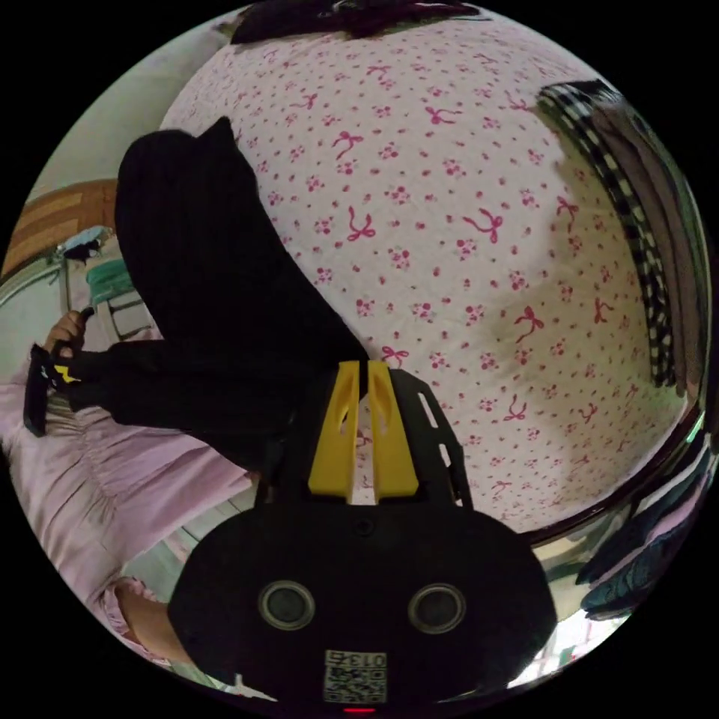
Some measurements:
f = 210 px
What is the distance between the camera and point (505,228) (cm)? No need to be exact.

11 cm

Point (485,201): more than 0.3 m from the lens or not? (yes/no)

no

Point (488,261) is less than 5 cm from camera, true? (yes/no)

no

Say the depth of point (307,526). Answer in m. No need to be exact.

0.04 m

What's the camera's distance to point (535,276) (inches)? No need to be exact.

5 in

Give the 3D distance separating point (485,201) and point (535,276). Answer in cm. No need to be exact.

7 cm

